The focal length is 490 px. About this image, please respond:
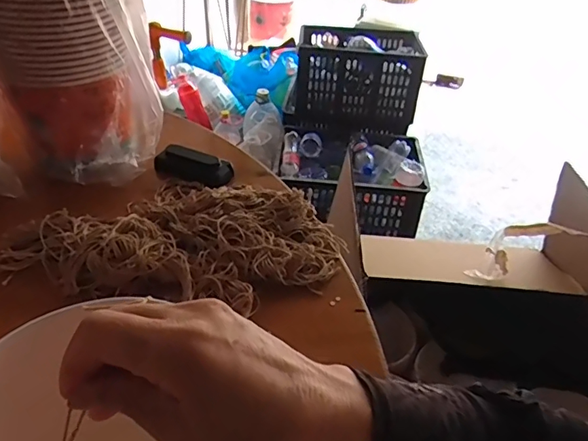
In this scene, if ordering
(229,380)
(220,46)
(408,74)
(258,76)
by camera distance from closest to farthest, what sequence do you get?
(229,380) → (408,74) → (258,76) → (220,46)

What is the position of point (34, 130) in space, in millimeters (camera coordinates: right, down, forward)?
(-325, -113, 614)

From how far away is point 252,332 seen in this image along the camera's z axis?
0.700ft

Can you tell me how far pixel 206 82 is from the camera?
2166 mm

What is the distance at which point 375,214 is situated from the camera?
5.234ft

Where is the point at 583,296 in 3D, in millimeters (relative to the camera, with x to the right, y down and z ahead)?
(511, 133, 865)

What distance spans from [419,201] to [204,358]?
1.44 m

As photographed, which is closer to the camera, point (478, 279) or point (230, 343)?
point (230, 343)

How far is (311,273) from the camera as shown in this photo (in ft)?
1.76

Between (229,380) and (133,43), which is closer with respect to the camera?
(229,380)

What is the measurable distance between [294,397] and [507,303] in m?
0.72

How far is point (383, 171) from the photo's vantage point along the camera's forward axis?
1587 mm

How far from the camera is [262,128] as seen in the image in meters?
1.76

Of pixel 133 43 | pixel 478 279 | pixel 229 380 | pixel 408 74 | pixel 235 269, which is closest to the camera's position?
pixel 229 380

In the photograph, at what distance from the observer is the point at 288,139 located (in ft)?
5.58

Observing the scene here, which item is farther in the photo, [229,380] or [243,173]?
[243,173]

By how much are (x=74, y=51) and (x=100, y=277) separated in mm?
262

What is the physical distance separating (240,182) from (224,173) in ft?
0.08

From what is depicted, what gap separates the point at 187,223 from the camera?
565 millimetres

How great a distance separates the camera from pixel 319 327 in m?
0.49

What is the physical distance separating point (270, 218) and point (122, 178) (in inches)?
7.94

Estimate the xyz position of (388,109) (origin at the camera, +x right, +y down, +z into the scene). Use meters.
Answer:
(0.340, -0.399, 1.764)

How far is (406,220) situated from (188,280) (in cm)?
119.7
